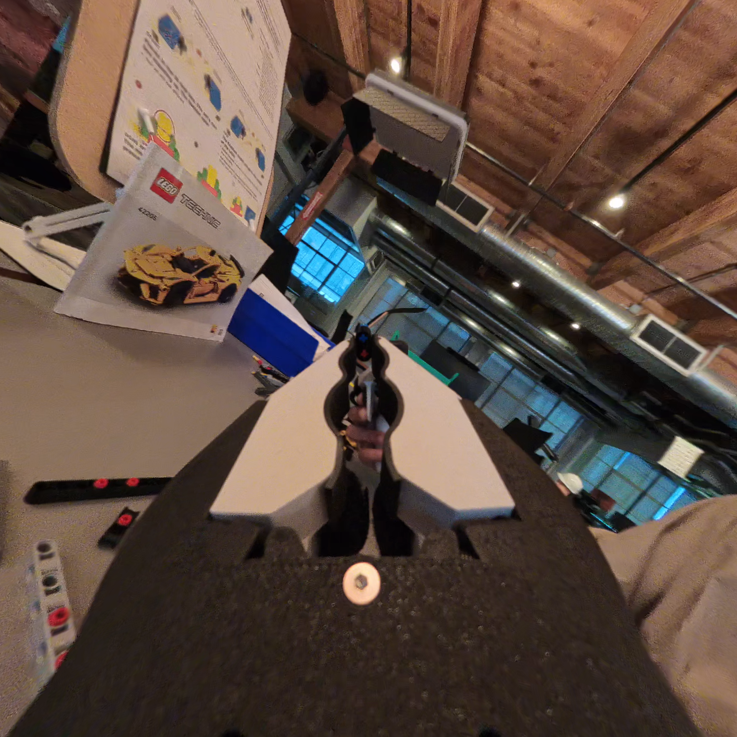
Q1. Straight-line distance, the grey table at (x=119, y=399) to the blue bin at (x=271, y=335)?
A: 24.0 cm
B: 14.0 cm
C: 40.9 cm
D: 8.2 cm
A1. C

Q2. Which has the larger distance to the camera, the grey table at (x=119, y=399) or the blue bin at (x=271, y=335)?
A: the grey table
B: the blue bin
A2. B

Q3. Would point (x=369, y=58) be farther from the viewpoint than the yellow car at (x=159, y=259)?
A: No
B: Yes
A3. B

